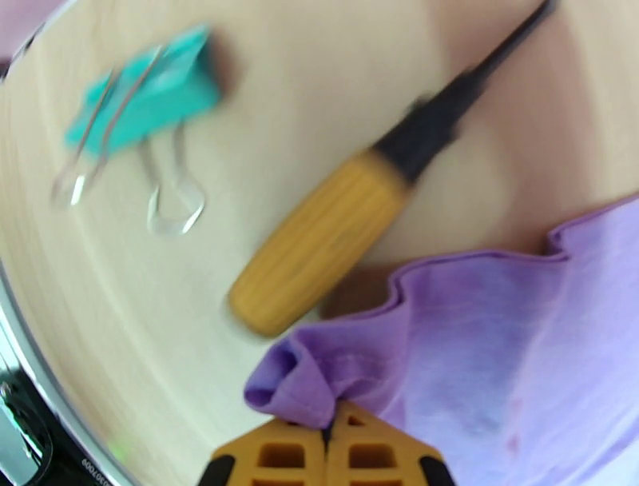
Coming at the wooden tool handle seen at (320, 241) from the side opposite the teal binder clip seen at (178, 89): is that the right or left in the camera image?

right

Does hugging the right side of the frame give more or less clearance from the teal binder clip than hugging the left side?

more

